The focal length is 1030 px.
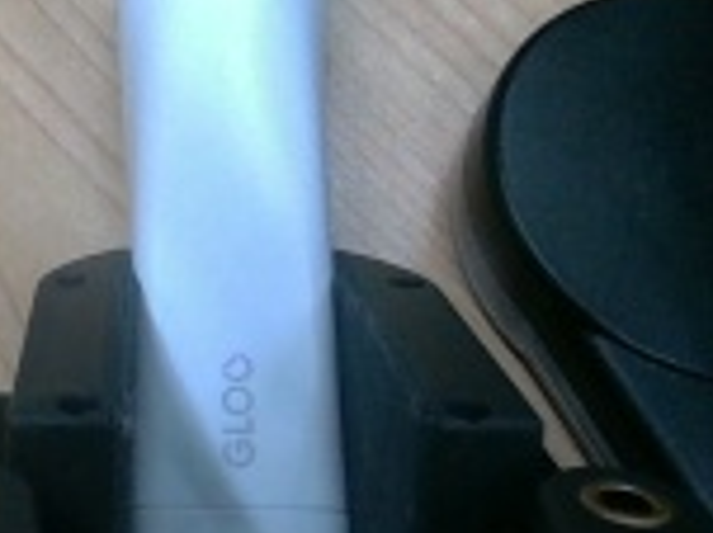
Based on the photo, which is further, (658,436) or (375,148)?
(375,148)

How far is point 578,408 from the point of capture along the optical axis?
119 mm

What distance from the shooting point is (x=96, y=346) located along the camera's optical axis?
3.15 inches

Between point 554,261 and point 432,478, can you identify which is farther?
point 554,261

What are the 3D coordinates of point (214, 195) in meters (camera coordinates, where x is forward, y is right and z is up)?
(0.092, -0.013, 0.006)

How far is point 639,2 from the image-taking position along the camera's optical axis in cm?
12.6

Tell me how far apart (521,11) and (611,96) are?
0.101 ft

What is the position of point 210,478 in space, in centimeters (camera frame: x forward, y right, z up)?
(8.7, -1.3, -1.8)

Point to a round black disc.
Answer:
(687, 176)

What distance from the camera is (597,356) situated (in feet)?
0.358

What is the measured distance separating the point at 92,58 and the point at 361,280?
0.182 ft

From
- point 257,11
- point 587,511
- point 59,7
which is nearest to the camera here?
point 587,511

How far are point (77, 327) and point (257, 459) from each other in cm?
1.9

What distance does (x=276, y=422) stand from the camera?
3.52 inches

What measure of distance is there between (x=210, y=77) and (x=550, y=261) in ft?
0.130

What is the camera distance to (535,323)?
0.379ft

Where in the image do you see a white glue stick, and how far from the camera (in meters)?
(224, 205), 0.092 meters

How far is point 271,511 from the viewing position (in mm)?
87

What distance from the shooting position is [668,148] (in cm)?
11.9
